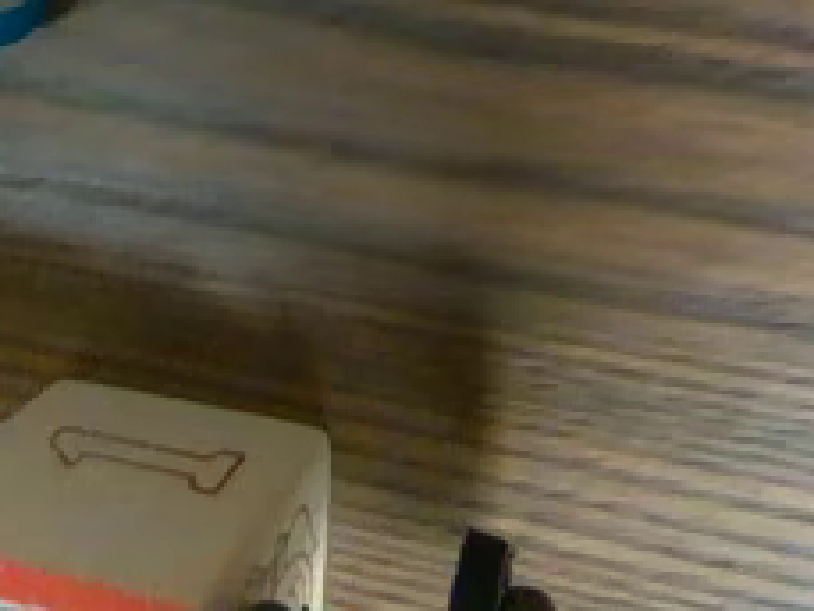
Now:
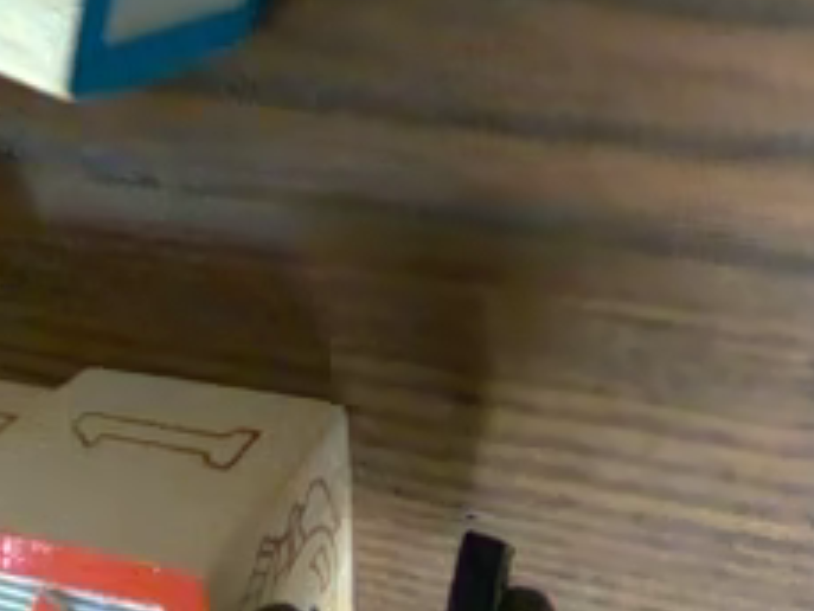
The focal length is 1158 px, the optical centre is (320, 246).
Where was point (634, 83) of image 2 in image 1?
[378, 102]
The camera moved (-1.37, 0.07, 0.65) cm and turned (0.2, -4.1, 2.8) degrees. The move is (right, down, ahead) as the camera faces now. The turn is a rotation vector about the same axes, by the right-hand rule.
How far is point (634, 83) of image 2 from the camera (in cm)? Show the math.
In image 1: (378, 102)
Lens distortion: small
Corrected for the turn = (378, 102) rotated by (-0.2, 4.1, -2.8) degrees = (454, 101)
Shift in x = 454 - 634 = -180 px
Pixels from centre = 454 - 320 = 134 px
Depth = (focal length · move right - pixels from centre · move ahead) / shift = (1158 · (-1.37) - 134 · 0.65) / (-180) = (-1586.46 - 87.1) / (-180) = -1673.56 / (-180) = 9.3 cm
